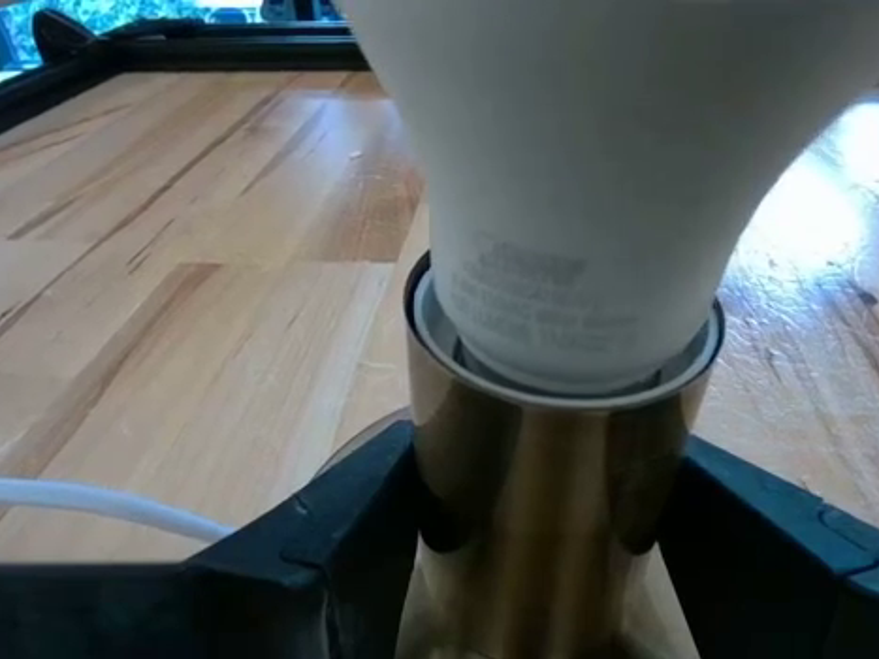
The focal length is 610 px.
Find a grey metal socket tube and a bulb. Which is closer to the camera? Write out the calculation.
Grey metal socket tube: pixel (548, 469), depth ≈ 7.5 cm
Bulb: pixel (612, 119), depth ≈ 4.4 cm
Depths: 4.4 < 7.5
Answer: bulb
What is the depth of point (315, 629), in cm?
5.6
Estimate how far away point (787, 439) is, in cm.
16.0
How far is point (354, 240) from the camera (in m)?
0.256
